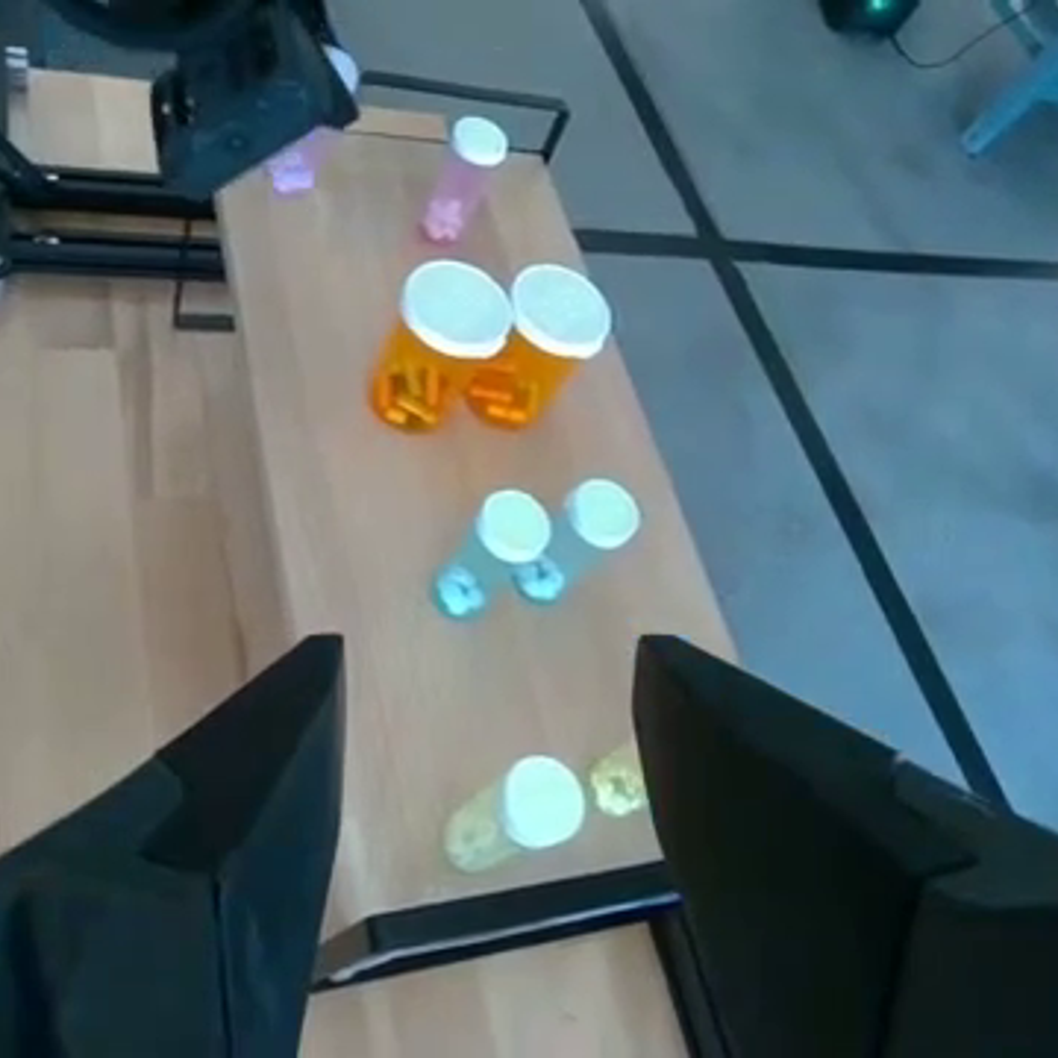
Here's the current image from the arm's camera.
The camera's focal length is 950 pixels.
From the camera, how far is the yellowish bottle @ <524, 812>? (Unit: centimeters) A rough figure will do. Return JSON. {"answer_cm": 29}
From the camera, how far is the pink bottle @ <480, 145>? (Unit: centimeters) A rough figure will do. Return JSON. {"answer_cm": 45}
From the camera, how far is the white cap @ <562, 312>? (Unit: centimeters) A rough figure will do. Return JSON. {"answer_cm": 40}
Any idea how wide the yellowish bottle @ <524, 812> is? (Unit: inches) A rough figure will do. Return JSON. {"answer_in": 1}
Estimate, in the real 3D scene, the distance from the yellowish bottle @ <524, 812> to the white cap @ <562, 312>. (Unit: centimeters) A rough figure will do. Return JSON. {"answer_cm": 21}
